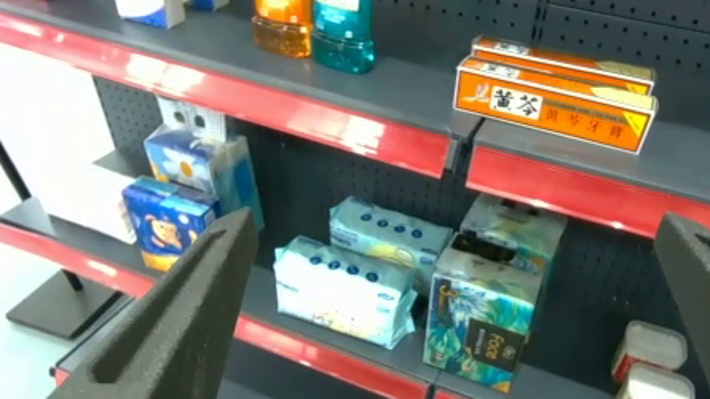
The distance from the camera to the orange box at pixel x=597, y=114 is 19.1 inches.
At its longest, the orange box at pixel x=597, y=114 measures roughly 7.3 inches.
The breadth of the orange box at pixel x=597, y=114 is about 1.9 inches.
